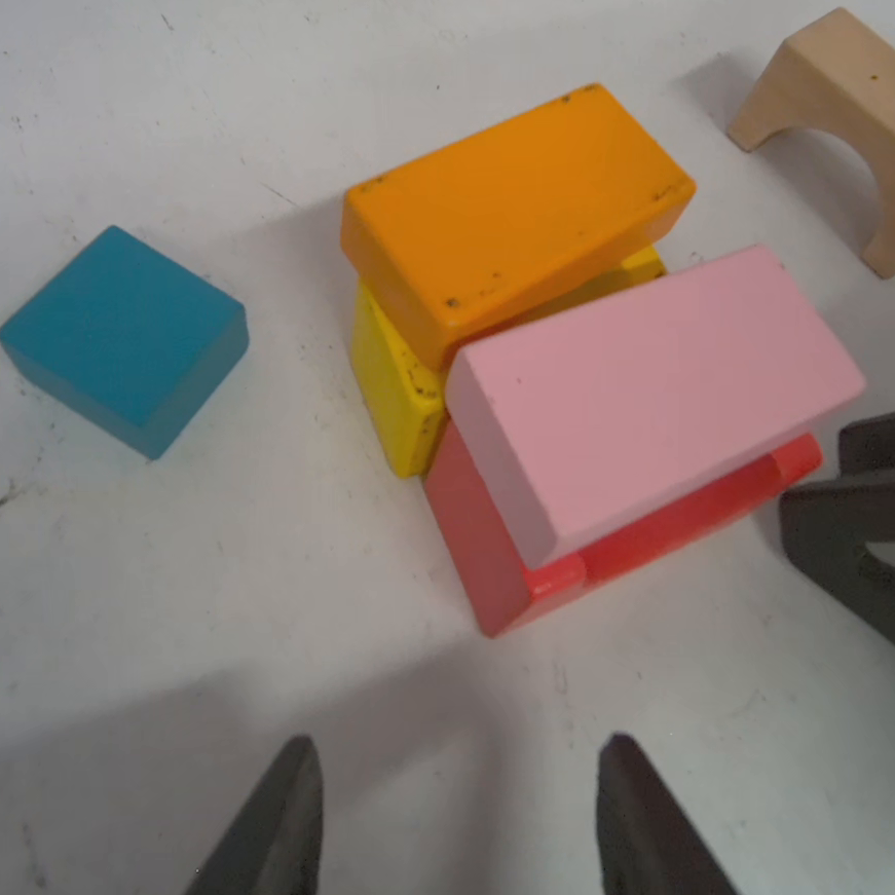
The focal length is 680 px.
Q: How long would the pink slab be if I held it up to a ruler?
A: 6.3 cm
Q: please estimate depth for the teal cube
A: 12.2 cm
